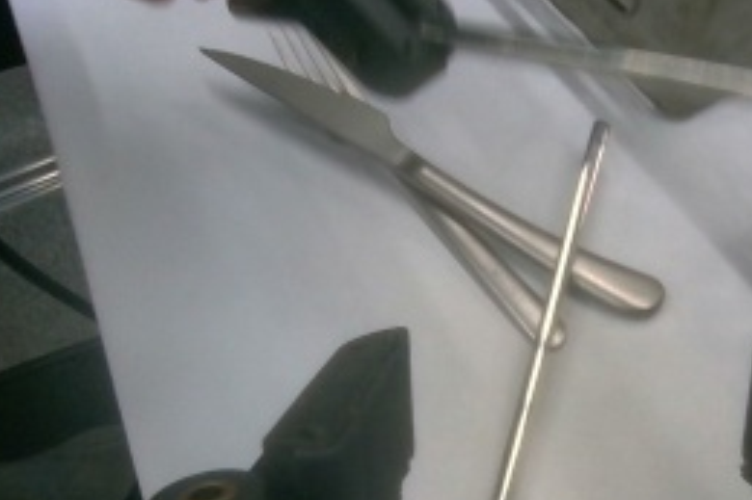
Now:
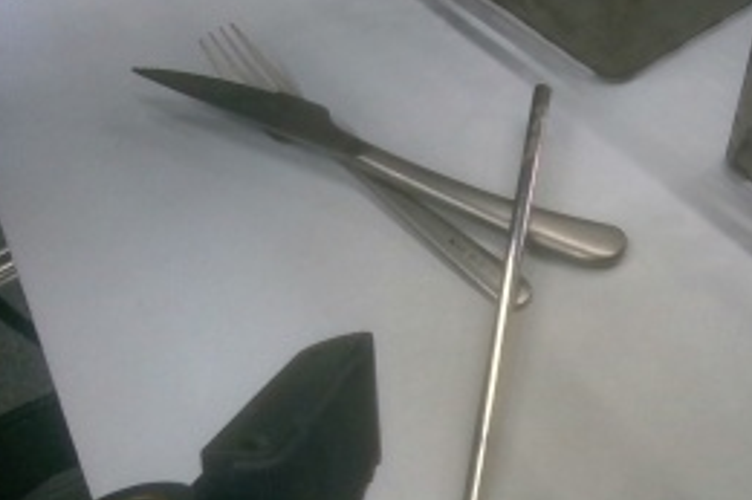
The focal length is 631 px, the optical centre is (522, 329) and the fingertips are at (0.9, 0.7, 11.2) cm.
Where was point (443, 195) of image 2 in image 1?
[491, 222]
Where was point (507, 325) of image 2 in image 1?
[543, 363]
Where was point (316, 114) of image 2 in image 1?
[377, 120]
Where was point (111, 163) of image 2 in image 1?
[173, 145]
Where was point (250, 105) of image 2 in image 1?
[312, 102]
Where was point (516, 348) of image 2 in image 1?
[548, 388]
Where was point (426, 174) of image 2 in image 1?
[476, 198]
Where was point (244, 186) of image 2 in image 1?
[300, 186]
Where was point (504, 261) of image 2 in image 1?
[545, 297]
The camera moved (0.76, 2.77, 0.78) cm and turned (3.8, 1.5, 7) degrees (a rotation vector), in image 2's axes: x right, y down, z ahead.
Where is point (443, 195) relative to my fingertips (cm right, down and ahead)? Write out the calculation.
Same point in image 1: (491, 222)
Lens distortion: small
With the camera's turn undone = (491, 222) rotated by (-3.8, -1.5, -7) degrees = (465, 270)
Shift in y = 270 − 195 = 75 px
Pixels from centre = 270 − 329 = -59 px
Depth = (focal length × move down − pixels from centre × move ahead) ÷ shift = (631 × 2.77 − (-59) × 0.78) ÷ 75 = (1747.87 − (-46.02)) ÷ 75 = 1793.89 ÷ 75 = 23.9 cm
Right of the camera = (x − centre x) × depth ÷ focal length = (443 − 522) × 23.9 ÷ 631 = -3.0 cm
Down from the camera = (y − centre y) × depth ÷ focal length = (195 − 329) × 23.9 ÷ 631 = -5.1 cm
Offset = (right, down, depth) − fingertips = (-3.0, -5.1, 23.9) − (0.9, 0.7, 11.2) = (-3.9, -5.8, 12.7) cm
Would closing now pinch that exact spot? no
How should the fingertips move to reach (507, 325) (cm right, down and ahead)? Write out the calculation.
Same point in image 1: (543, 363)
Lens distortion: small
With the camera's turn undone = (543, 363) rotated by (-3.8, -1.5, -7) degrees = (533, 403)
Shift in y = 403 − 325 = 78 px
Pixels from centre = 403 − 329 = 74 px
Depth = (focal length × move down − pixels from centre × move ahead) ÷ shift = (631 × 2.77 − 74 × 0.78) ÷ 78 = (1747.87 − 57.72) ÷ 78 = 1690.15 ÷ 78 = 21.7 cm
Right of the camera = (x − centre x) × depth ÷ focal length = (507 − 522) × 21.7 ÷ 631 = -0.5 cm
Down from the camera = (y − centre y) × depth ÷ focal length = (325 − 329) × 21.7 ÷ 631 = -0.1 cm
Offset = (right, down, depth) − fingertips = (-0.5, -0.1, 21.7) − (0.9, 0.7, 11.2) = (-1.4, -0.8, 10.5) cm
Would closing now pinch that exact spot? no
